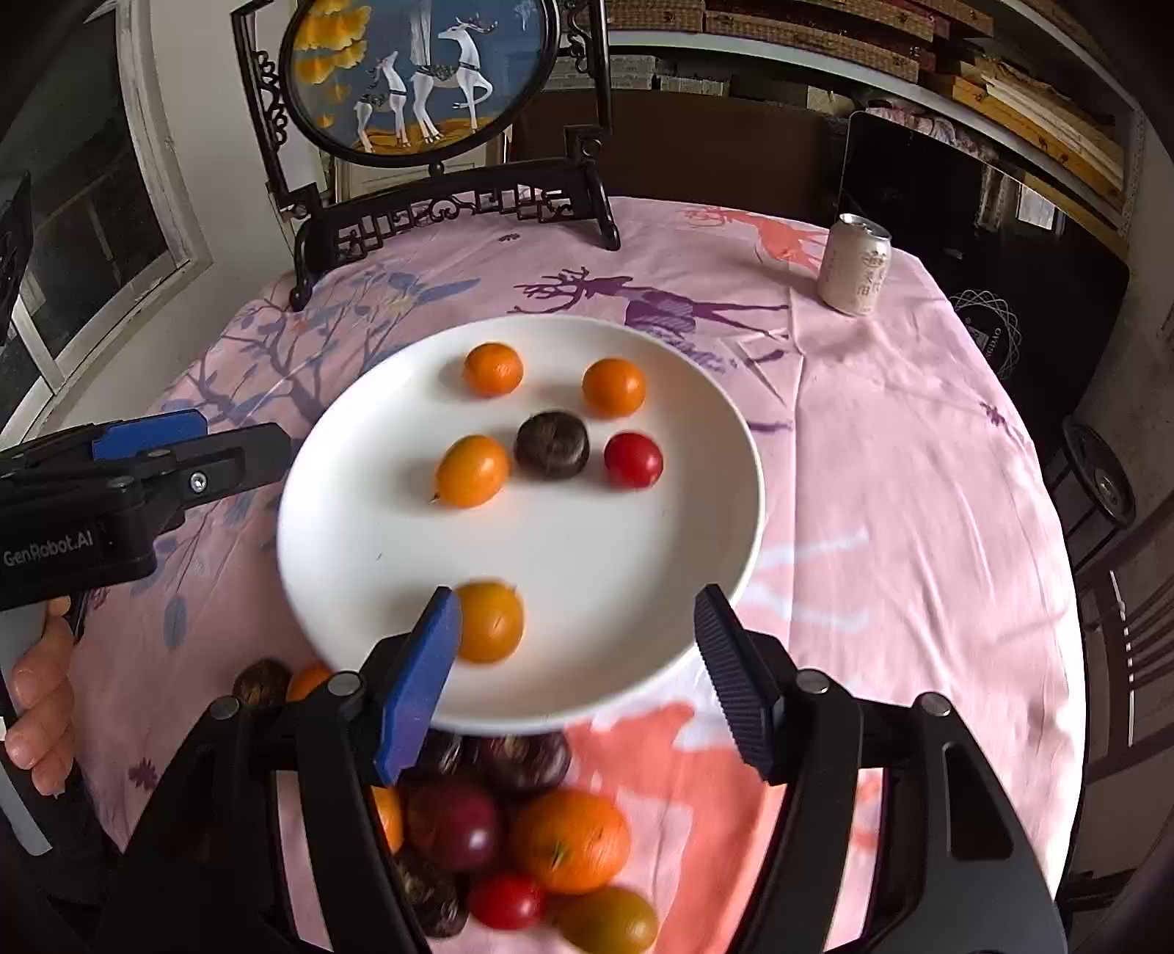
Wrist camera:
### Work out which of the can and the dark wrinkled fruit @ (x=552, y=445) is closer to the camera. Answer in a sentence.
Comparing the can and the dark wrinkled fruit @ (x=552, y=445), the smaller distance from the camera belongs to the dark wrinkled fruit.

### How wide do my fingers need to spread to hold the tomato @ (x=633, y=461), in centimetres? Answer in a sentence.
Side to side, the width of the tomato @ (x=633, y=461) is about 2.9 cm.

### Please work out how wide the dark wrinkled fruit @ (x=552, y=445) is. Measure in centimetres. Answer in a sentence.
From the image, the width of the dark wrinkled fruit @ (x=552, y=445) is estimated at 3.9 cm.

